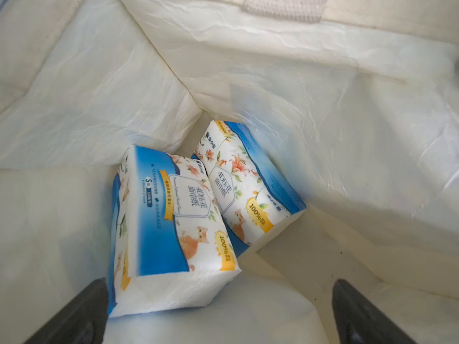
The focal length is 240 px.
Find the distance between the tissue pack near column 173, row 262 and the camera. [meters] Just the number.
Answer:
0.179
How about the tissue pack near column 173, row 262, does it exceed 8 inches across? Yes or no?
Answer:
No.
